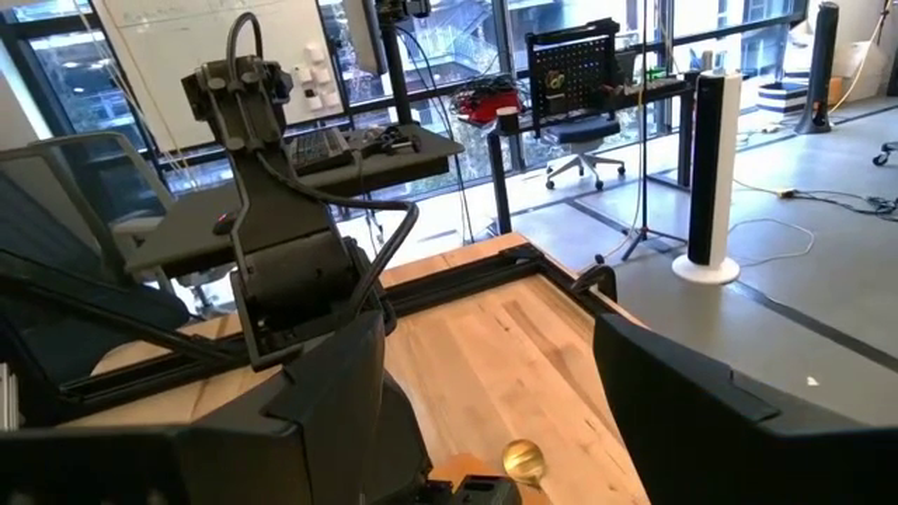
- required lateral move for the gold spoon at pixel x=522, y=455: right
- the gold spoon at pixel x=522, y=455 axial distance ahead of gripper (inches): 9
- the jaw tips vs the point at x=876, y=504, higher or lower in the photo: higher
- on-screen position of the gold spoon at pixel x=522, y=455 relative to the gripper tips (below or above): below
